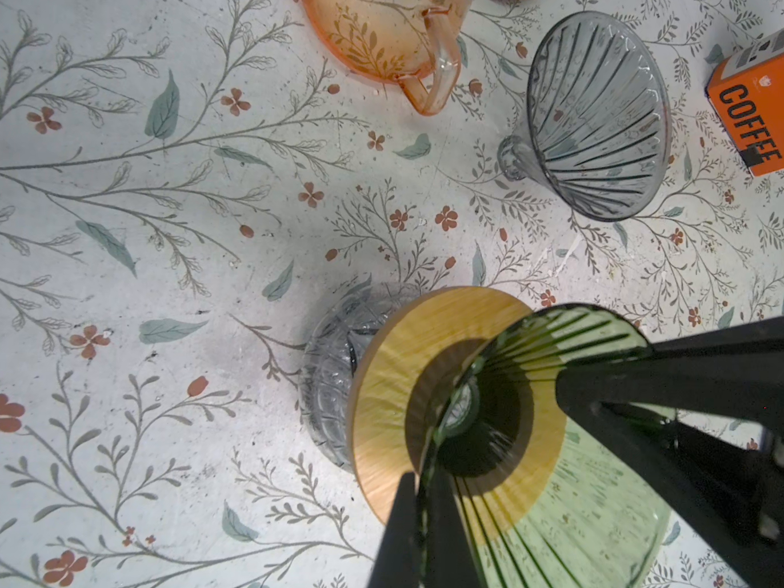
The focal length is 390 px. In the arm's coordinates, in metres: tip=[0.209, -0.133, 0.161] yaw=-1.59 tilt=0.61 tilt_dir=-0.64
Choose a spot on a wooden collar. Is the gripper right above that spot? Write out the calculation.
Wooden collar: pixel (395, 359)
Going straight down, the gripper lands at: (367, 429)
Error right in the picture ≈ 0.011 m
Error up in the picture ≈ 0.022 m
Picture right, in the arm's axes = (cos(yaw), sin(yaw)) = (cos(-1.59), sin(-1.59)) = (-0.019, -1.000)
Picture up, in the arm's axes = (-sin(yaw), cos(yaw)) = (1.000, -0.019)
Move = error right × picture right + error up × picture up = 0.011 × (-0.019, -1.000) + 0.022 × (1.000, -0.019) = (0.022, -0.011) m
Goal = tip + move = (0.209, -0.133) + (0.022, -0.011) = (0.231, -0.144) m
Length of the move = √(0.022² + (-0.011)²) = 0.025 m
Lined up (within 0.02 m)? 0.025 ≥ 0.02, so no
